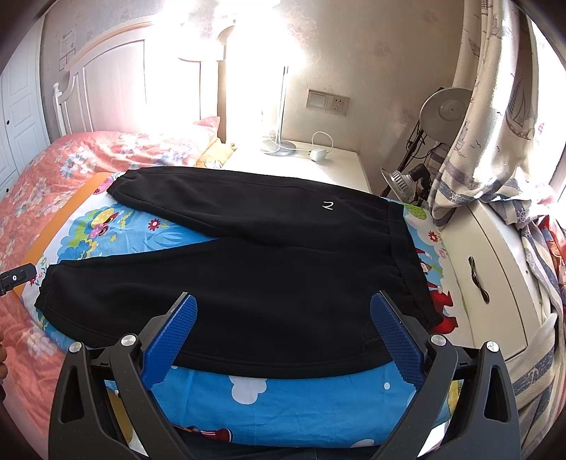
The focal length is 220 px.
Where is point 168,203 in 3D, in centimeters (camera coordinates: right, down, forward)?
(-28.6, -7.6, 48.3)

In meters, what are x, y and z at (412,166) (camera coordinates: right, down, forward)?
(0.535, -0.284, 0.764)

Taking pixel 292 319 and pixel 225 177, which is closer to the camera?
pixel 292 319

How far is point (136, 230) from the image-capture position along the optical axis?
1.387ft

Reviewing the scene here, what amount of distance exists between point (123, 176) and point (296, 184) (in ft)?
1.909

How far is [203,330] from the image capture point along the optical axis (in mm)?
292

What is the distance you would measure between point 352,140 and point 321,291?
75.1 cm

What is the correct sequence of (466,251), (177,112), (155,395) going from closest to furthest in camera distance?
(155,395) < (466,251) < (177,112)

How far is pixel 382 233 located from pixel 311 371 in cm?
32.1

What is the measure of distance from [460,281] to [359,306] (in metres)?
0.304

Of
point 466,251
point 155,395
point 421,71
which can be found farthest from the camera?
point 421,71

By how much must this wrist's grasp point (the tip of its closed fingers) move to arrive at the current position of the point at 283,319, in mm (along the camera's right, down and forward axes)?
(-2, 94, 189)

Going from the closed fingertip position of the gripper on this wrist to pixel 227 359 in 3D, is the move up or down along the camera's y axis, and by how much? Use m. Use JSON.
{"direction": "down", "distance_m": 0.141}

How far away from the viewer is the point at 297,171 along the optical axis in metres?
0.704

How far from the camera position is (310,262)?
0.393m

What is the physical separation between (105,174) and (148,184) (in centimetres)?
28.4

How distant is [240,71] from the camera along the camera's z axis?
26.34 inches

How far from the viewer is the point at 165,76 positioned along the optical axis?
67.7cm

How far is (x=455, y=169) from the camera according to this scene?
1.305 ft

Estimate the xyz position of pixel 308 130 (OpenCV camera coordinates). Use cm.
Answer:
(10.5, -44.3, 85.2)

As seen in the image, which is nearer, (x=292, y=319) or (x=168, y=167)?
(x=292, y=319)

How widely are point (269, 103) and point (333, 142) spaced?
32.1 centimetres

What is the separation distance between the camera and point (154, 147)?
0.682m

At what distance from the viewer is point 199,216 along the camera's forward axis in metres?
0.444

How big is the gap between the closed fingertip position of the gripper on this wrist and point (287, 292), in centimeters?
23.0

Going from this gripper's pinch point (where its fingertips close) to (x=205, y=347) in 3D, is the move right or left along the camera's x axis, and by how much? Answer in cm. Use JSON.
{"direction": "left", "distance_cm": 11.7}

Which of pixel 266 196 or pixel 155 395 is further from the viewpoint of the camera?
pixel 266 196
